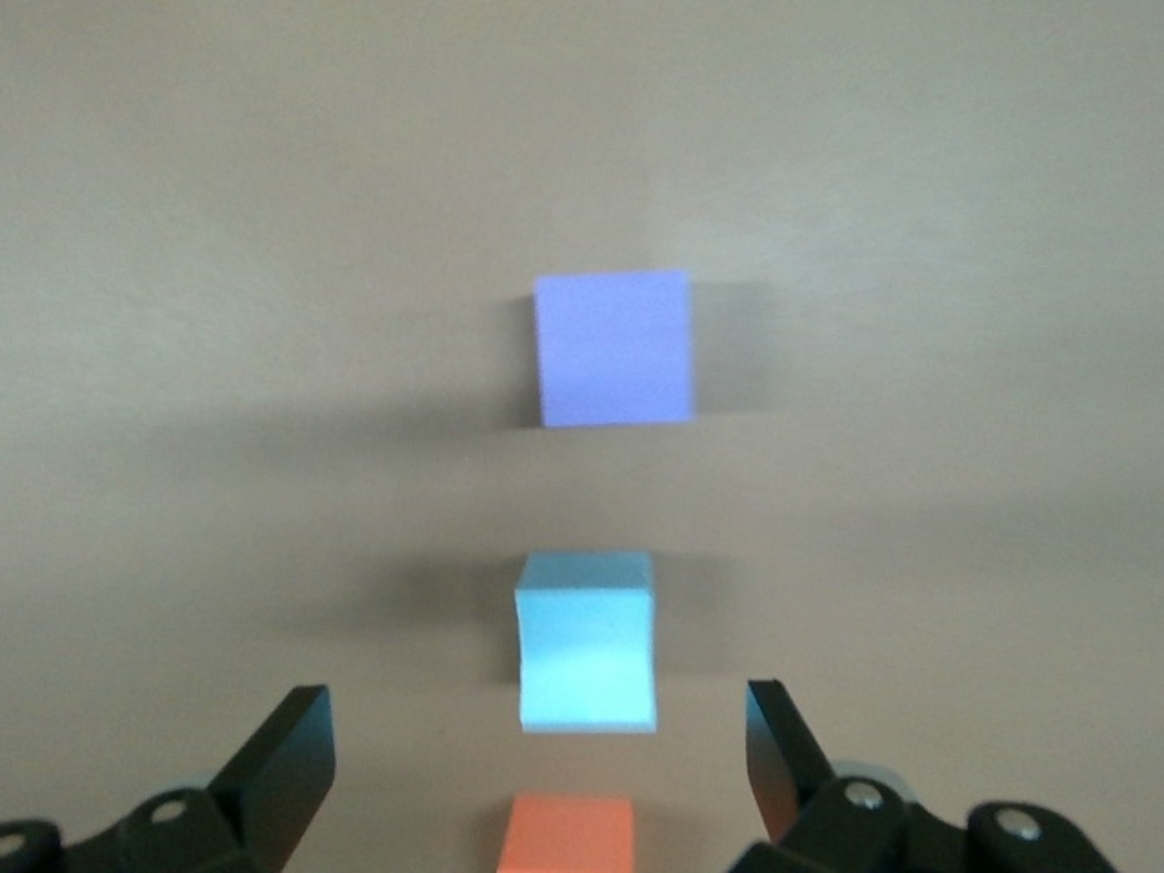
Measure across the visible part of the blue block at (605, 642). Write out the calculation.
True size ≈ 5.4 cm
Edges: (521, 644), (652, 641)
Size in pixels = √((652 − 521)² + (644 − 641)²) = 131 px
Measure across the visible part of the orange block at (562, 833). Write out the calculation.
True size ≈ 6.3 cm
Edges: (506, 833), (632, 833)
Size in pixels = 632 − 506 = 126 px
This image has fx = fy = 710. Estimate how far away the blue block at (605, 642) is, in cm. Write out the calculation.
Distance = focal length × true size / size in pixels = 710 × 5.4 / 131 = 29.3 cm
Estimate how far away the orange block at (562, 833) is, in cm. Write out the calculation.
Distance = focal length × true size / size in pixels = 710 × 6.3 / 126 = 35.5 cm
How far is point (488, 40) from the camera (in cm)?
31.5
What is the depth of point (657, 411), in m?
0.278
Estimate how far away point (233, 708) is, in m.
0.376
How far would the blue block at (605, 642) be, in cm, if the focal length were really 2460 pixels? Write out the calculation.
Distance = focal length × true size / size in pixels = 2460 × 5.4 / 131 = 101.4 cm
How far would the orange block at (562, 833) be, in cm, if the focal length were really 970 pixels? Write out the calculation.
Distance = focal length × true size / size in pixels = 970 × 6.3 / 126 = 48.5 cm
